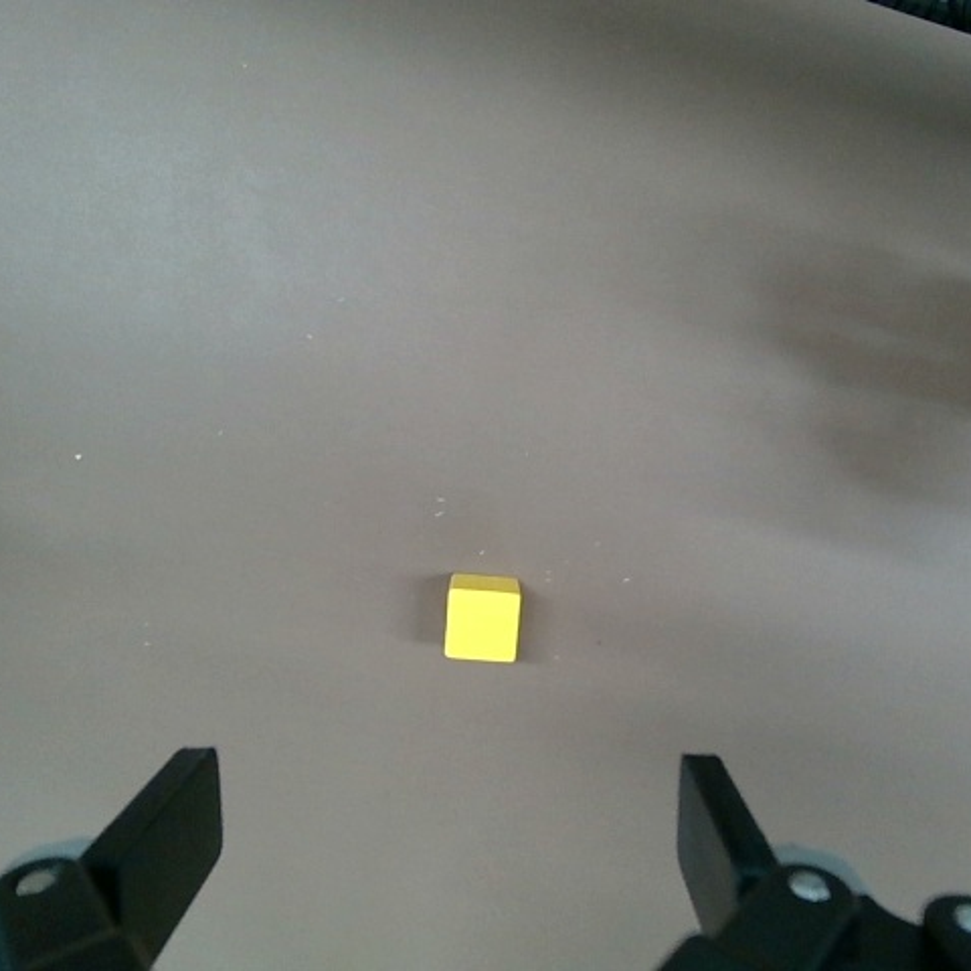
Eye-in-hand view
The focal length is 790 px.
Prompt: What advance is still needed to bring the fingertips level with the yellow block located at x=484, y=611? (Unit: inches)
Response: approximately 14.7 in

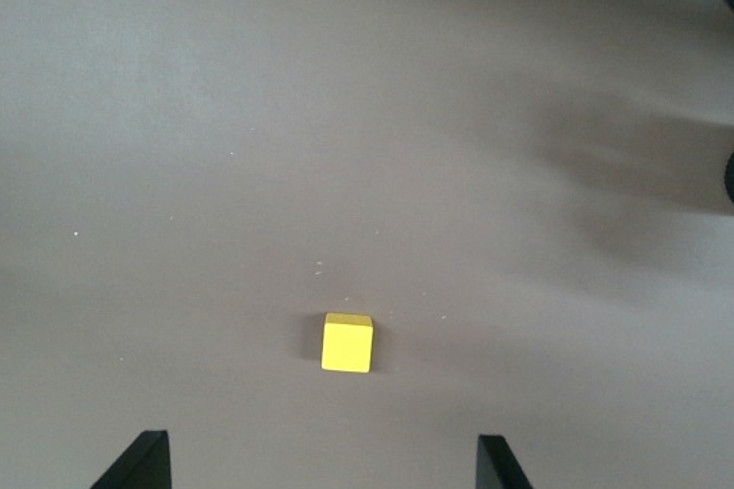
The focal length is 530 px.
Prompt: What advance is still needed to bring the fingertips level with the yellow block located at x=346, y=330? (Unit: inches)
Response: approximately 14.6 in

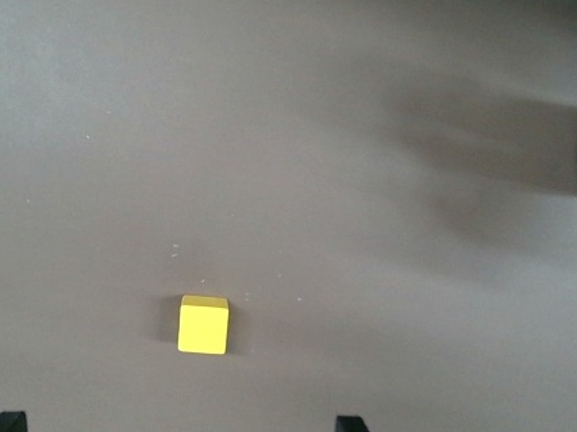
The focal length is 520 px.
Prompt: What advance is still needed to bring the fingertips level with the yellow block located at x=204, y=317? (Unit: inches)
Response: approximately 14.7 in

